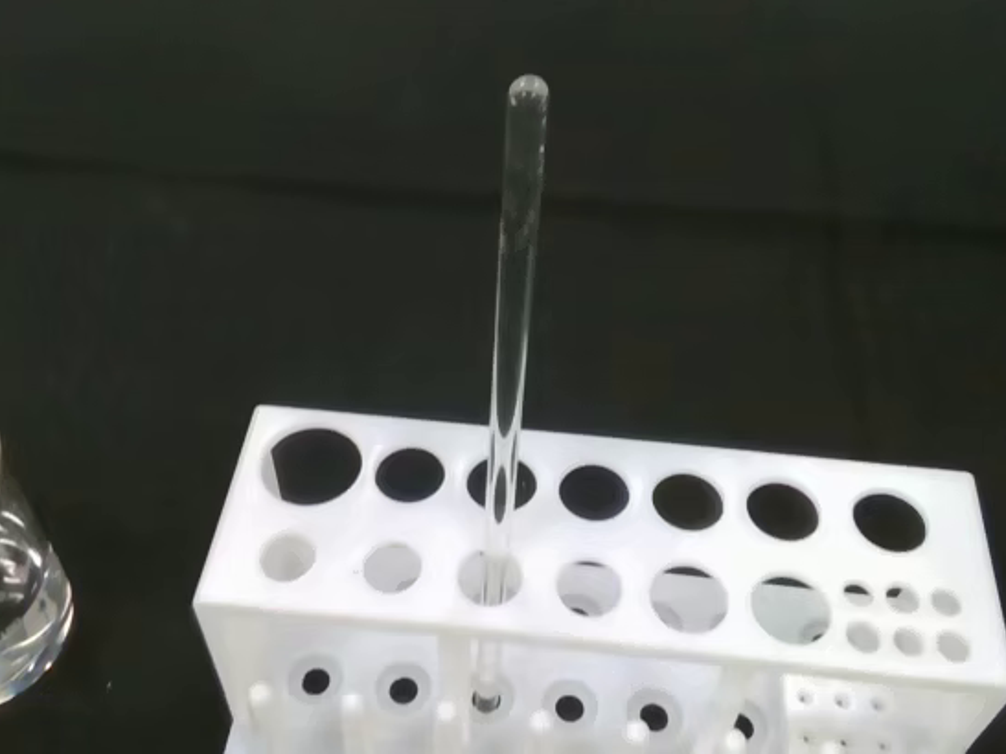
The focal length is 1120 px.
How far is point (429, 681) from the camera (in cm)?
38.9
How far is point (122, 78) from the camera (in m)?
0.617
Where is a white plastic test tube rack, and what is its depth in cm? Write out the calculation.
Position in the image: (734, 602)
Opposite edges: (201, 580), (992, 580)
Apparent size = 992 - 201 = 791 px
True size ≈ 22.6 cm
Distance from the camera = focal length * true size / apparent size = 1120 * 22.6 / 791 = 32.0 cm
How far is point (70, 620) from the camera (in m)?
0.404
